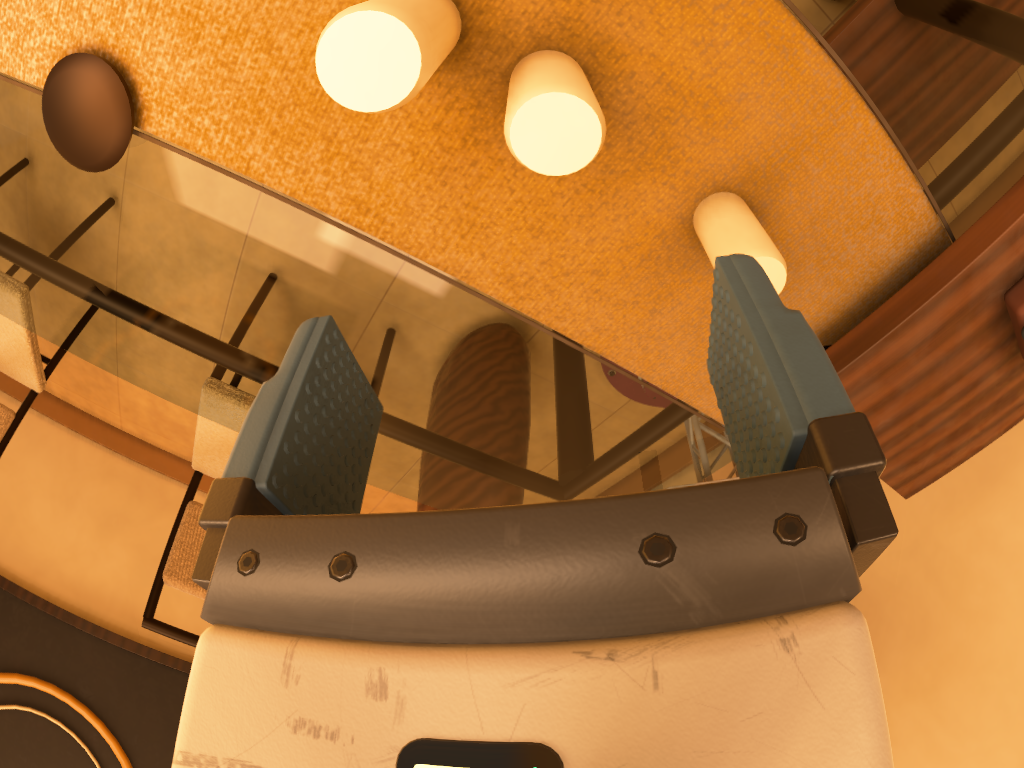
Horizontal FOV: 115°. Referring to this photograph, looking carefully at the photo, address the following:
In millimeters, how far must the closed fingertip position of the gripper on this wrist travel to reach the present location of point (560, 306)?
358

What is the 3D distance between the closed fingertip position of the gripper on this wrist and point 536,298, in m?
0.351

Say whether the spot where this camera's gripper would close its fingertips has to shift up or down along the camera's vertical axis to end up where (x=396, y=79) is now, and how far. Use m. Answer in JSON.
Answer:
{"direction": "up", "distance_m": 0.134}

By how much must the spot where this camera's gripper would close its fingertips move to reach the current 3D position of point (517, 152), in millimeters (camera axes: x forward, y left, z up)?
(127, 1, 114)

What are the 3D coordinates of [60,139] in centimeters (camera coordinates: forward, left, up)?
(30.1, 41.6, 22.5)

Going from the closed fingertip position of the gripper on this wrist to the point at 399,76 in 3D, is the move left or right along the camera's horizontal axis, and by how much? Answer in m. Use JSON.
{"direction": "left", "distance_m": 0.057}

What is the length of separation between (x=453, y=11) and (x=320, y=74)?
0.416ft

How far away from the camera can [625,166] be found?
0.373 meters

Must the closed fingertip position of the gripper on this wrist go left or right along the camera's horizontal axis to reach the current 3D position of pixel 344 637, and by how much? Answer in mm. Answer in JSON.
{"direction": "left", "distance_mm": 26}

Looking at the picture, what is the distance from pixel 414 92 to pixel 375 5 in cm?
4.9

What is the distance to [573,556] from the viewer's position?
0.203 feet

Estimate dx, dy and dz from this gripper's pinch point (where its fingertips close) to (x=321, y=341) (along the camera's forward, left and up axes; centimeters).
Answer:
(-1.2, 5.1, -0.1)

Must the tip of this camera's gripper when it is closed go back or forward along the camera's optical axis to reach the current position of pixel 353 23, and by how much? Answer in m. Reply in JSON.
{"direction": "forward", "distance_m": 0.056}

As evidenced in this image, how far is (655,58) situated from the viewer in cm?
30.6

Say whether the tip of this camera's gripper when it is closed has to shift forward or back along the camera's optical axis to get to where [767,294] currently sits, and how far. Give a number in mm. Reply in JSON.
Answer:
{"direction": "back", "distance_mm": 35}

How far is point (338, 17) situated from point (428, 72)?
0.053 m

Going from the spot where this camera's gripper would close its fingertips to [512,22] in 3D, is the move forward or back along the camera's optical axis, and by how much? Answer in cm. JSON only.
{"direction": "forward", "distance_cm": 16.2}

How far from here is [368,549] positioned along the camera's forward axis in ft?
0.224

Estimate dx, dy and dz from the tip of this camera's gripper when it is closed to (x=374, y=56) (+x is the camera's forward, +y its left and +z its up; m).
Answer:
(0.069, 0.069, 0.142)

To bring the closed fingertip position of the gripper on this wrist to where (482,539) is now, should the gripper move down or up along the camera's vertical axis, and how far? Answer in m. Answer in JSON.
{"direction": "down", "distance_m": 0.032}
